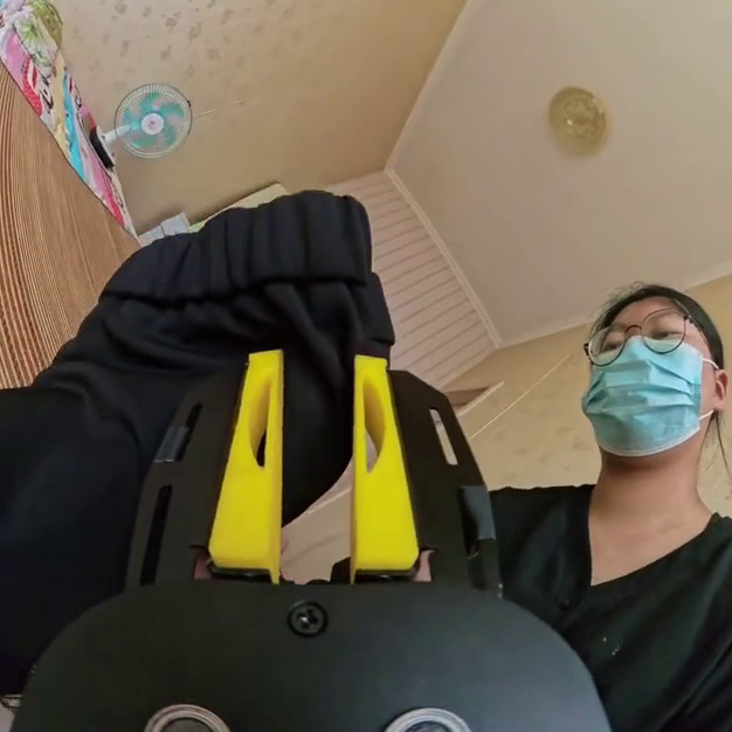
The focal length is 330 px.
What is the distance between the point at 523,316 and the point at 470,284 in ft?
2.234

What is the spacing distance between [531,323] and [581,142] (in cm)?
169.8

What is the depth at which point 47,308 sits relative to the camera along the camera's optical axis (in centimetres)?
38.7

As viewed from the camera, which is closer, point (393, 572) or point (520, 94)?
point (393, 572)

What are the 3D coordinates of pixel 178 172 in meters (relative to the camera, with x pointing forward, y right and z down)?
(1.874, -1.309, -1.405)

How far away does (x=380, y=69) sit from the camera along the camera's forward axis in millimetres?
1976

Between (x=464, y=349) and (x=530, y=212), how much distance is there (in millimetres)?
1503

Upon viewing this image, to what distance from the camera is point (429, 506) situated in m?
0.074

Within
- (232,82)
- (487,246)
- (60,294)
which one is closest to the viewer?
(60,294)

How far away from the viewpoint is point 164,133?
120.8 cm

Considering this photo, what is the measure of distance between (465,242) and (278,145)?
2001 millimetres

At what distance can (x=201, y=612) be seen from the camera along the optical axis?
0.140 ft

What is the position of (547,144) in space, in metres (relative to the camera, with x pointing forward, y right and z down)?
(1.911, 1.379, -1.585)

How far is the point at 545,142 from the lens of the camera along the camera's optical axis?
1913 mm

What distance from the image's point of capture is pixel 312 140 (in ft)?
7.921

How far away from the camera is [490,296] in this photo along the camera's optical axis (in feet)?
10.771

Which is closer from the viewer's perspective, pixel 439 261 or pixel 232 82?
pixel 232 82
